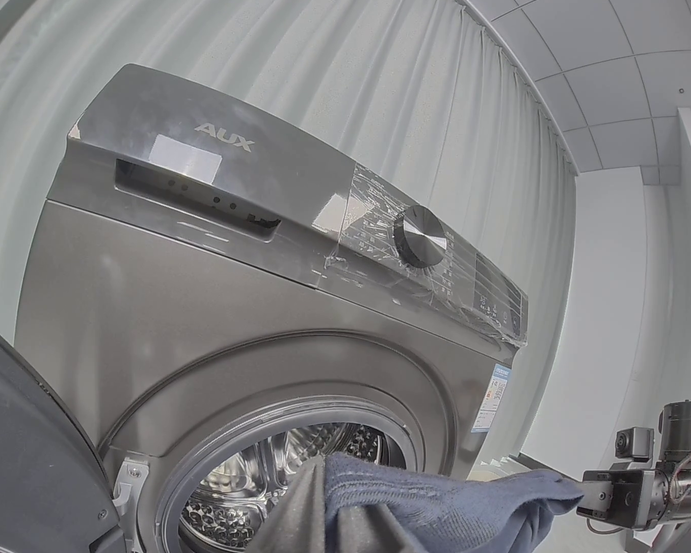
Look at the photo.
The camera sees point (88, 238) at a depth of 13 cm.
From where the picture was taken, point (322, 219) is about 20 cm away.
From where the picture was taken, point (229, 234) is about 18 cm away.
